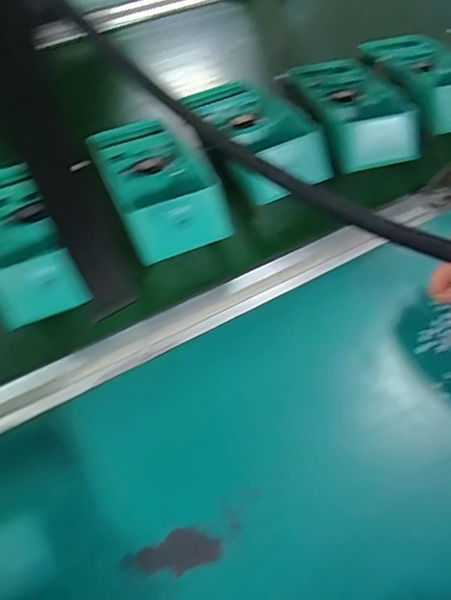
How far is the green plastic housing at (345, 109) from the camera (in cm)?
50.2
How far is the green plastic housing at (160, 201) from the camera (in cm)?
45.0
